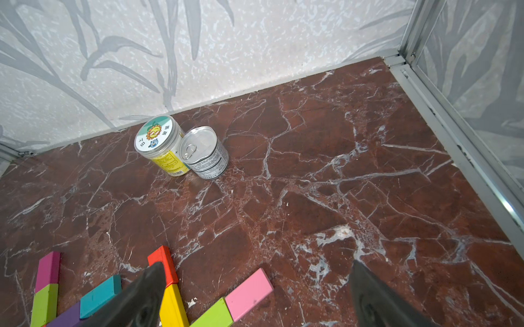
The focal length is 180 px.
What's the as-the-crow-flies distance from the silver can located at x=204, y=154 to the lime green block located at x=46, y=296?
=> 0.356 meters
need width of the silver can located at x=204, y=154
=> 0.067 meters
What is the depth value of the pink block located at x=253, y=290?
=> 0.245 meters
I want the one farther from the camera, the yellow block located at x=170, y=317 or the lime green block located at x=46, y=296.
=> The lime green block
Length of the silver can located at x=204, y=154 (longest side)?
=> 0.096 meters
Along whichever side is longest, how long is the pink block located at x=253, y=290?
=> 0.063 meters
